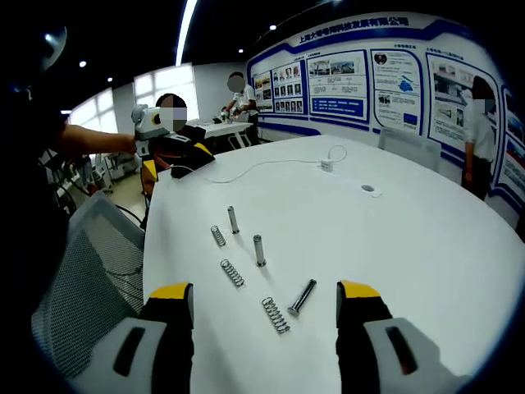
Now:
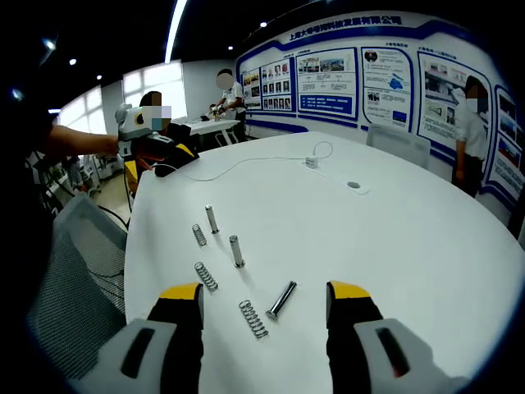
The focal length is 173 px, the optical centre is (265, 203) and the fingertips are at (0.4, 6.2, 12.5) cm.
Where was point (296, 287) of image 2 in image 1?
[315, 285]
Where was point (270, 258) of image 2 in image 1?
[290, 258]
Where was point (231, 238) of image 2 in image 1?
[255, 238]
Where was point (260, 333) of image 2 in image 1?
[282, 329]
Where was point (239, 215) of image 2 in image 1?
[258, 216]
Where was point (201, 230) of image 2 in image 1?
[220, 231]
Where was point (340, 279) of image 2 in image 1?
[350, 279]
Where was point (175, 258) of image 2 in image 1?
[196, 258]
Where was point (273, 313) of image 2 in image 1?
[295, 309]
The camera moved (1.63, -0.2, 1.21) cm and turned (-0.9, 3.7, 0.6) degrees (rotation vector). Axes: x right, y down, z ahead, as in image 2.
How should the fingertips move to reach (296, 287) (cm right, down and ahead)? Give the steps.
Same point in image 1: (315, 285)
Lens distortion: too large to triangulate
Depth ≈ 21.6 cm
Right of the camera ≈ 4.2 cm
Down from the camera ≈ 11.7 cm
Offset = (right, down, depth) − fingertips = (4.2, 11.7, 21.6) − (0.4, 6.2, 12.5) = (3.8, 5.5, 9.1) cm
Between the fingers? no
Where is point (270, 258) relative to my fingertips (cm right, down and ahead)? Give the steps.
Same point in image 1: (290, 258)
Lens distortion: small
Without the rotation = (290, 258) rotated by (0.9, -3.7, -0.6) degrees = (279, 254)
Disparity in x = 279 − 270 = 9 px, too small to triangulate
Depth ≈ 26.4 cm
Right of the camera ≈ 0.8 cm
Down from the camera ≈ 8.8 cm
Offset = (right, down, depth) − fingertips = (0.8, 8.8, 26.4) − (0.4, 6.2, 12.5) = (0.4, 2.6, 13.9) cm
Between the fingers? no
